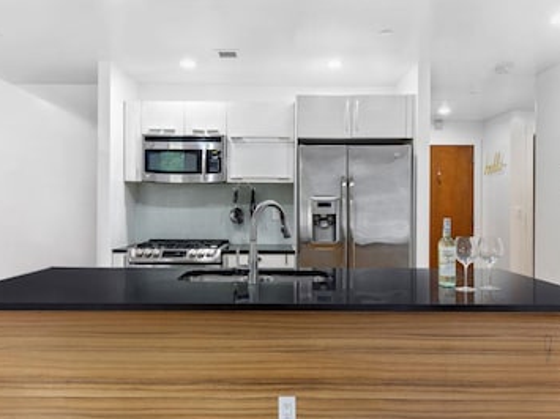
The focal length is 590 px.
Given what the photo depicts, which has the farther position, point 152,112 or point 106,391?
point 152,112

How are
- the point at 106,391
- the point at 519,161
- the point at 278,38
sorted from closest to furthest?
the point at 106,391
the point at 278,38
the point at 519,161

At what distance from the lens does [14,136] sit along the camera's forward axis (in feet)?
19.2

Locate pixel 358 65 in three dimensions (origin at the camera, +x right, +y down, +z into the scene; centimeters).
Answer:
(67, -123, 503)

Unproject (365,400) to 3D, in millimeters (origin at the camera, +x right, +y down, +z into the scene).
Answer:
(321, 725, 2237)

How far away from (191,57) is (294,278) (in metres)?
2.49

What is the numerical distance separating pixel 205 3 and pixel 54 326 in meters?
2.18

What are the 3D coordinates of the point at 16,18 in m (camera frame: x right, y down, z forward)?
(-1.74, -1.27, 3.86)

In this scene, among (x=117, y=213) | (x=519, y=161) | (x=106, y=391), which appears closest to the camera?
(x=106, y=391)

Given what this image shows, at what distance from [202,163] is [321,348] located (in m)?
3.23

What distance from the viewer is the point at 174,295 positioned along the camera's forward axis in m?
2.24

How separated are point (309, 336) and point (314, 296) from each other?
0.50 feet

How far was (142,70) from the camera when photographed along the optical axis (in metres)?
5.21

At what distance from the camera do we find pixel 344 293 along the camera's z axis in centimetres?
232

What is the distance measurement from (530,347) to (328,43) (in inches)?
111

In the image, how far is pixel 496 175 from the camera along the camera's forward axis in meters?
7.83

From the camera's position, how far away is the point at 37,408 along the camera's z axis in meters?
2.21

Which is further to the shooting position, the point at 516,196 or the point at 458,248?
the point at 516,196

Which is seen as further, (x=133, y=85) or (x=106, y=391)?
(x=133, y=85)

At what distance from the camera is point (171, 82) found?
5.71 meters

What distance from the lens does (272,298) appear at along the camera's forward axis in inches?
86.0

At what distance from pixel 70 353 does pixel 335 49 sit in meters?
3.17

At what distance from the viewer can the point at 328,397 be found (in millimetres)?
2238
